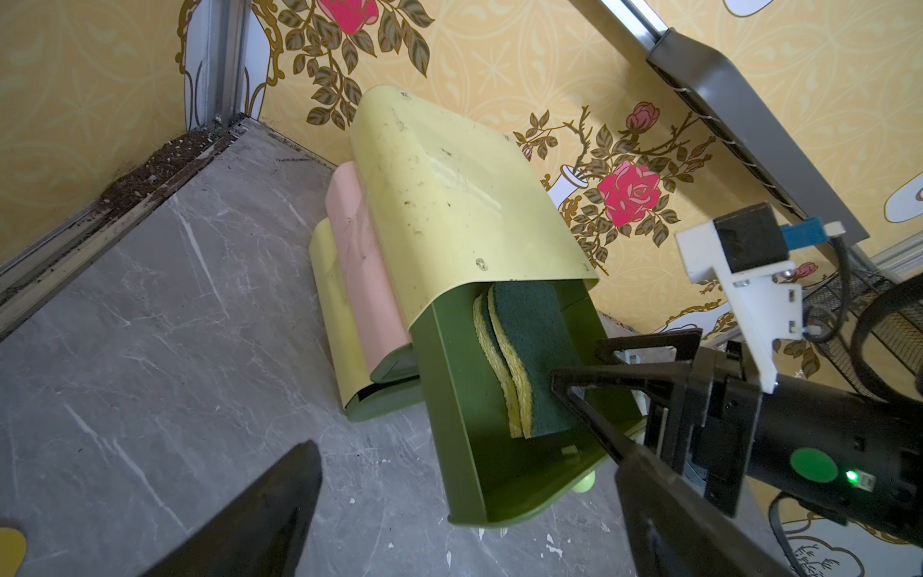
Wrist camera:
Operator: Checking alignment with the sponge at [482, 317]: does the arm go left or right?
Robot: Right.
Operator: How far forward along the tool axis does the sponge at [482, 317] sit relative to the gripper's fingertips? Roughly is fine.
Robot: 0.17m.
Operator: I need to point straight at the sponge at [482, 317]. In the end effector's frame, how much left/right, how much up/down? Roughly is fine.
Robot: 0.02m to the right and 0.07m down.
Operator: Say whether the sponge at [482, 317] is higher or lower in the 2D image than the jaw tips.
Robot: Higher.
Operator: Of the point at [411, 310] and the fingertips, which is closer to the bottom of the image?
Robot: The fingertips.
